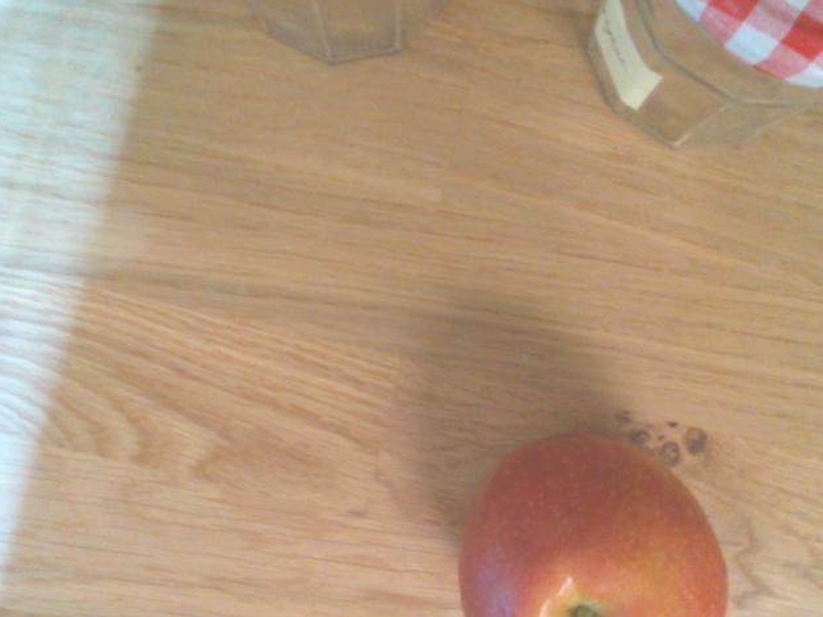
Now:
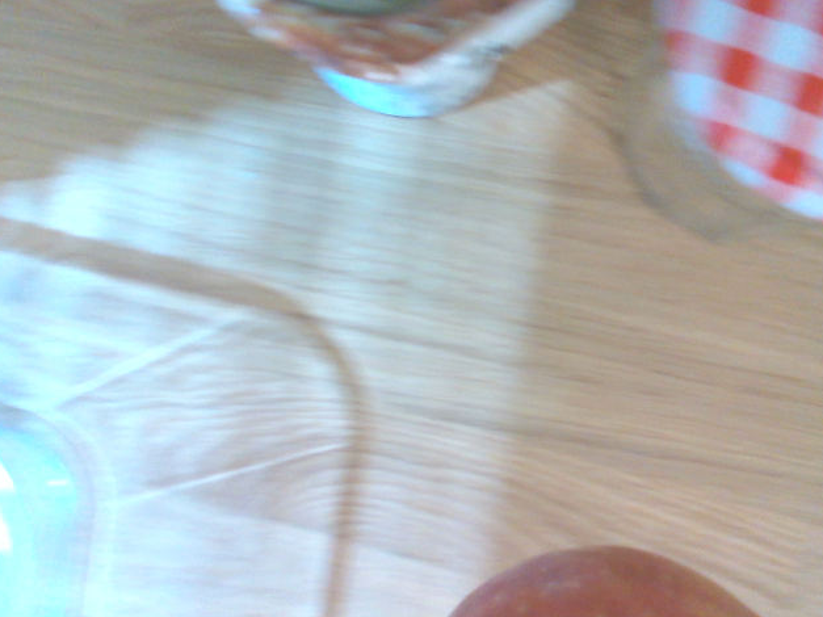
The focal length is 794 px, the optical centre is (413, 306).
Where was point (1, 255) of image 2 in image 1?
out of view
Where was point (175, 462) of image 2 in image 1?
out of view
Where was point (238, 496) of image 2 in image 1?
out of view
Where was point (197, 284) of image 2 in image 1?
out of view
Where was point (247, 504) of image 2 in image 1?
out of view
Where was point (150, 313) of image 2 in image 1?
out of view
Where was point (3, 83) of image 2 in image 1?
out of view
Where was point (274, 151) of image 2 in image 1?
out of view
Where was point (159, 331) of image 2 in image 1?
out of view
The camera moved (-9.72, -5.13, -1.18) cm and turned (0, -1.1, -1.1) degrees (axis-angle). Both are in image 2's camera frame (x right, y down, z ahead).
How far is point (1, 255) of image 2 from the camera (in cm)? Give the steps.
Match in image 1: out of view, so can't triangulate
Depth by eye ~ 31.0 cm
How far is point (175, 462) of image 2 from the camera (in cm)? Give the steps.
Match in image 1: out of view, so can't triangulate
Depth by eye ~ 30.8 cm
